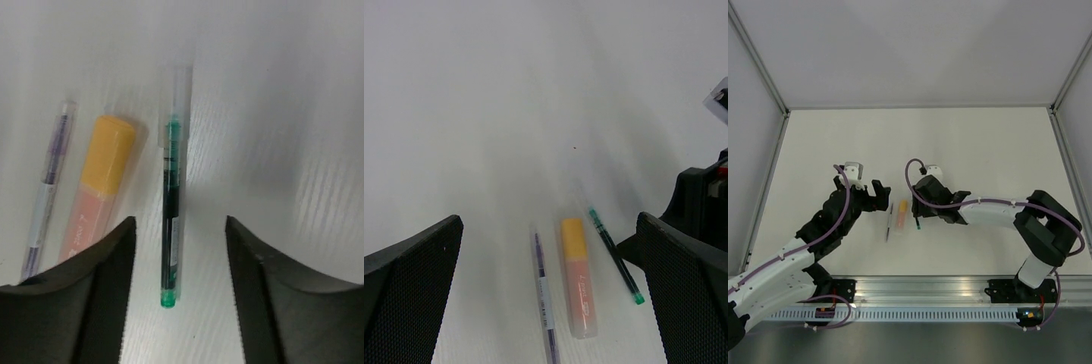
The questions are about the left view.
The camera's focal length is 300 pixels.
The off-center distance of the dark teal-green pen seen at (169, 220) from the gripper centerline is 0.6cm to the left.
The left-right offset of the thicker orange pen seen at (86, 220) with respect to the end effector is 5.8cm to the left.
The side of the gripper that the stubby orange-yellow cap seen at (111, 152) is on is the left.
